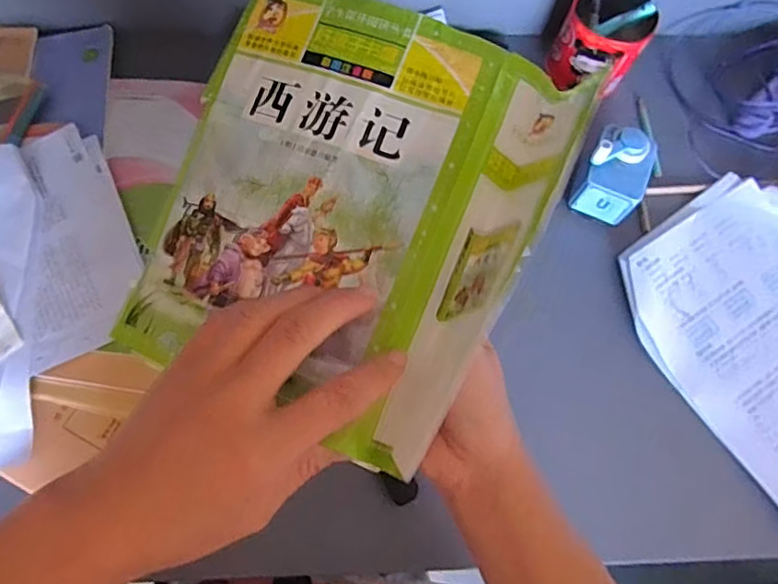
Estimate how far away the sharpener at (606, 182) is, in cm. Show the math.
Opposite edges: (635, 127), (597, 221)
Physical size: about 10.4 cm
Size in pixels = sqrt((635 - 597)^2 + (221 - 127)^2) = 101 px
Focal length: about 570 px
Depth = focal length * physical size / size in pixels = 570 * 10.4 / 101 = 58.7 cm
